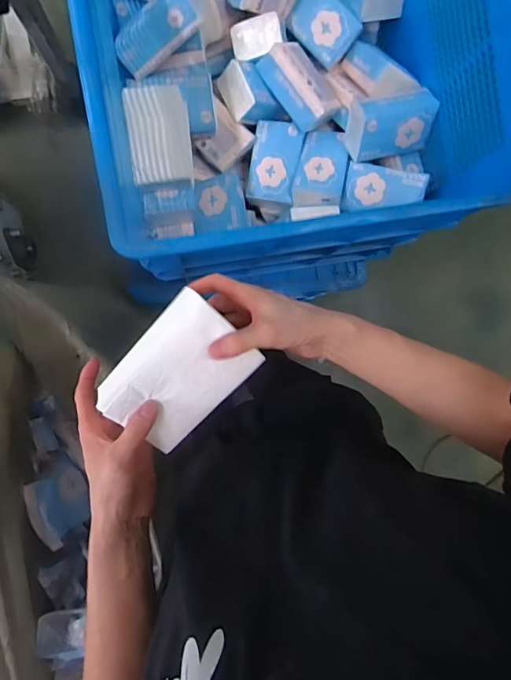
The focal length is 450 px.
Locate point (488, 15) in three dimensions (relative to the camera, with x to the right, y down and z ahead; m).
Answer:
(0.323, -0.451, 0.625)

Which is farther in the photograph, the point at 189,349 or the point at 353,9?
the point at 353,9

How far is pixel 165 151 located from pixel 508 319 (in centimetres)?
140.3

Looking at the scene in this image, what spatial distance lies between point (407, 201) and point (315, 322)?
0.485 m

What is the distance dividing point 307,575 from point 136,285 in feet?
2.783

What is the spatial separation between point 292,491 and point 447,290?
1338 millimetres

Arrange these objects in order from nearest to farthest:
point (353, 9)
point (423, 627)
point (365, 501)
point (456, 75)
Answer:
point (423, 627), point (365, 501), point (456, 75), point (353, 9)

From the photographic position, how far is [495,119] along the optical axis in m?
0.651

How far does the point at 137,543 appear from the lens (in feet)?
1.409

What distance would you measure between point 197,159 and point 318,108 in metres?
0.237

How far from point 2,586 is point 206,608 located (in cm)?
45.0

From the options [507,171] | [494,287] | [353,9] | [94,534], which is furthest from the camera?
[494,287]

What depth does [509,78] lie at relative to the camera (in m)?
0.613

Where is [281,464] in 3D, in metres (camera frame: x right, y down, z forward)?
(0.027, 0.132, 0.479)

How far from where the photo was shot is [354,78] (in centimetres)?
85.5

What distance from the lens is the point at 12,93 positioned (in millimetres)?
1318

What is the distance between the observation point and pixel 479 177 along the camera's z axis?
717 millimetres

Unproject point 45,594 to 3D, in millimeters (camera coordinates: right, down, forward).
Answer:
(-351, 426, 753)

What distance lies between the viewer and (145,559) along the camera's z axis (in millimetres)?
440

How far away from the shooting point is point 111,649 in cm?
40.6

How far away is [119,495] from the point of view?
406 millimetres

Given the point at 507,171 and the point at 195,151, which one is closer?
the point at 507,171

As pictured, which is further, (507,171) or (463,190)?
(463,190)
